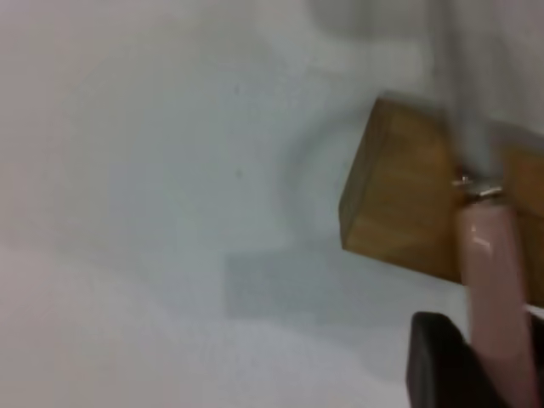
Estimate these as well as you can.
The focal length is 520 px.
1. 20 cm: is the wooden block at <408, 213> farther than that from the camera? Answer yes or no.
no
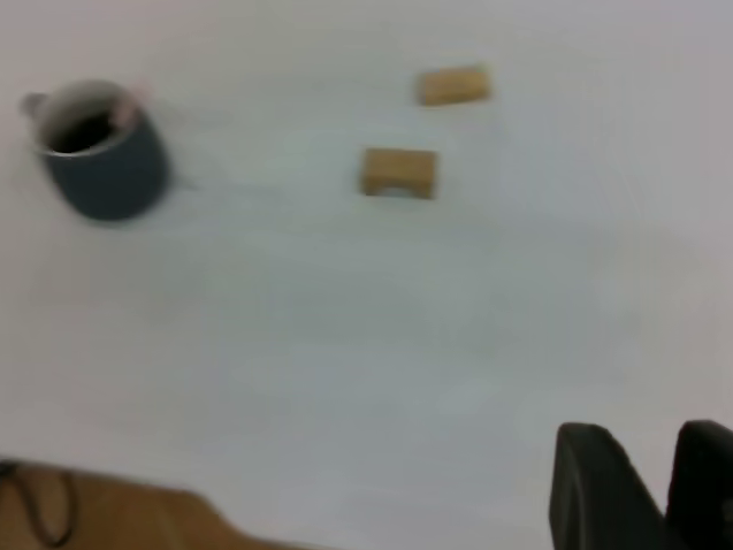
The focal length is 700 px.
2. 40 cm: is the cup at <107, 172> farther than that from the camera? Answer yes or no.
yes
